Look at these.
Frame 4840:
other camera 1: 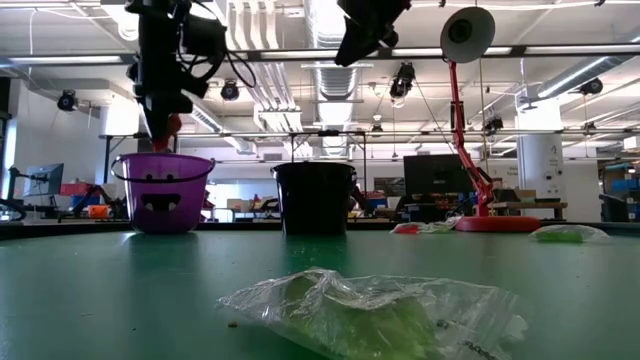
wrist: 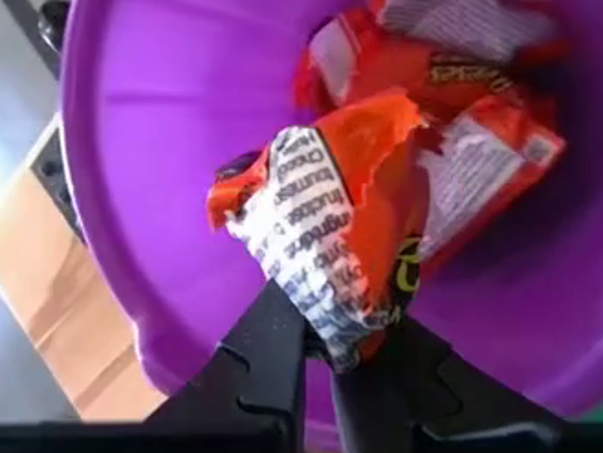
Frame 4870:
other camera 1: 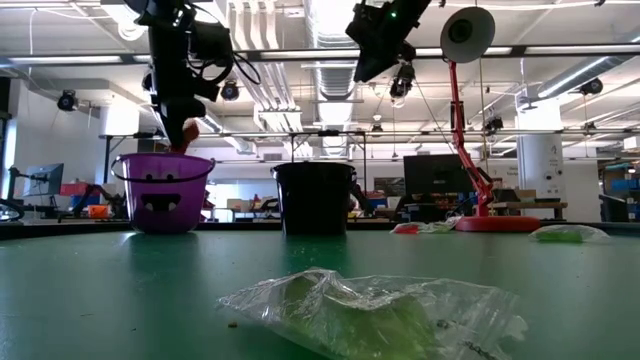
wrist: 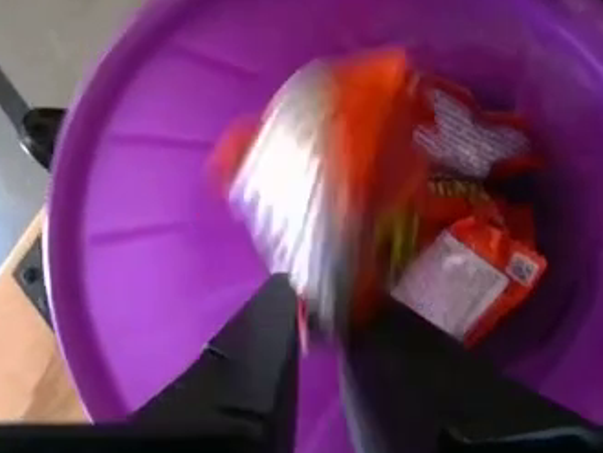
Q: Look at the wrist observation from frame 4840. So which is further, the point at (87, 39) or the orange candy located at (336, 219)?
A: the point at (87, 39)
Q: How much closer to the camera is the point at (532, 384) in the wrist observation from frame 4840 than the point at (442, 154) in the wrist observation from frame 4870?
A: 8 cm
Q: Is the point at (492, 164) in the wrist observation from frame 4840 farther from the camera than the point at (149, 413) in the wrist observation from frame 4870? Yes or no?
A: yes
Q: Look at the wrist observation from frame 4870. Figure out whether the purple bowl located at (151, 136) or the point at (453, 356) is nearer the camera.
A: the point at (453, 356)
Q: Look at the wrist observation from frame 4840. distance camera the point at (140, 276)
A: 18 cm
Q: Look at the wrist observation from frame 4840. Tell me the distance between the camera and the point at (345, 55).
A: 23 cm
